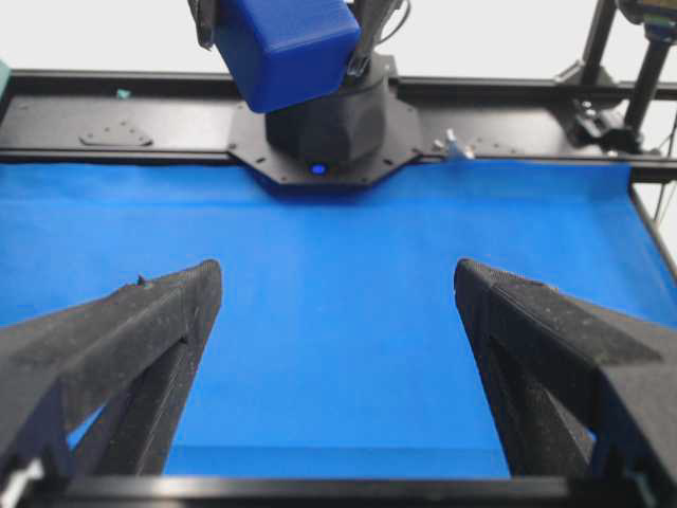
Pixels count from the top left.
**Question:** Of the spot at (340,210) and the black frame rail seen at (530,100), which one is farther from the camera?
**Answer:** black frame rail seen at (530,100)

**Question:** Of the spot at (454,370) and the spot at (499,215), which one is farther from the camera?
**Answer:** spot at (499,215)

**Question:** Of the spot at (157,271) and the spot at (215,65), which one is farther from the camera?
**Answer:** spot at (215,65)

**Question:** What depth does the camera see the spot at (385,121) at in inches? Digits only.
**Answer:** 26.8

